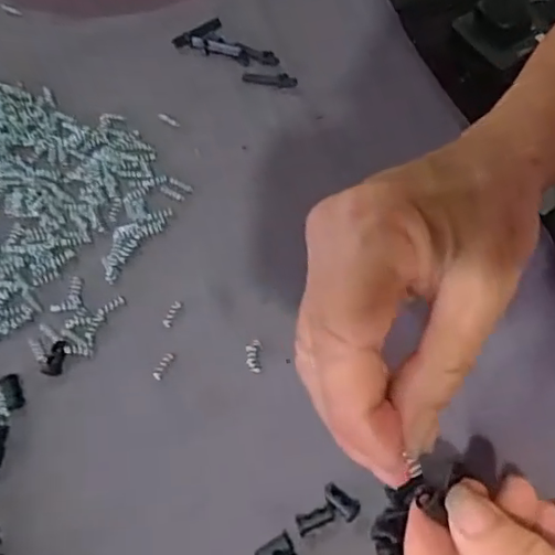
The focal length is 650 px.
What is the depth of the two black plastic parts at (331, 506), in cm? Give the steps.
Edge pixels: (346, 492), (302, 537)
Real size ≈ 2.7 cm
Size in the image = sqrt((346 - 302)^2 + (537 - 492)^2) = 63 px
Distance from the camera = focal length * real size / size in the image = 650 * 2.7 / 63 = 27.9 cm
